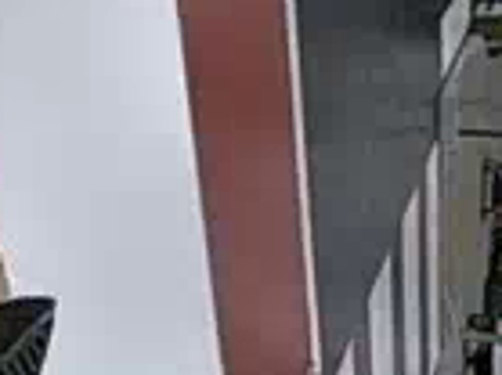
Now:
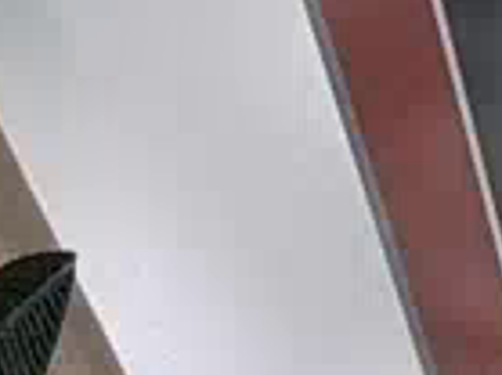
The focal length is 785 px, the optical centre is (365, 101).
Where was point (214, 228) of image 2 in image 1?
[72, 135]
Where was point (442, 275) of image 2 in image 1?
[249, 290]
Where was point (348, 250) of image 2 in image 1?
[172, 187]
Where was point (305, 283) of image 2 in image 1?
[133, 201]
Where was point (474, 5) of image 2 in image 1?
[327, 38]
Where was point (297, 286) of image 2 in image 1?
[127, 201]
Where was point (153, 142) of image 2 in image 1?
[40, 55]
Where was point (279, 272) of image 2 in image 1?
[115, 185]
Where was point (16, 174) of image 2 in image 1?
out of view
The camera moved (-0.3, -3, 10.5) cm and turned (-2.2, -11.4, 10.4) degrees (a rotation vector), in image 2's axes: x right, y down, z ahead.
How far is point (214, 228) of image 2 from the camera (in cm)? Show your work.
In image 1: (72, 135)
Lens distortion: small
Without the rotation = (72, 135) rotated by (2.2, 11.4, -10.4) degrees = (247, 140)
Parallax in y = 140 − 228 = -88 px
Pixels from centre = 140 − 101 = 39 px
Depth = (focal length × move down − pixels from centre × move ahead) / parallax = (785 × (-3) − 39 × 10.5) / (-88) = (-2355 − 409.5) / (-88) = -2764.5 / (-88) = 31.4 cm
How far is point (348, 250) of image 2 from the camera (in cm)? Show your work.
In image 1: (172, 187)
Lens distortion: small
Without the rotation = (172, 187) rotated by (2.2, 11.4, -10.4) degrees = (347, 173)
Parallax in y = 173 − 250 = -77 px
Pixels from centre = 173 − 101 = 72 px
Depth = (focal length × move down − pixels from centre × move ahead) / parallax = (785 × (-3) − 72 × 10.5) / (-77) = (-2355 − 756) / (-77) = -3111 / (-77) = 40.4 cm
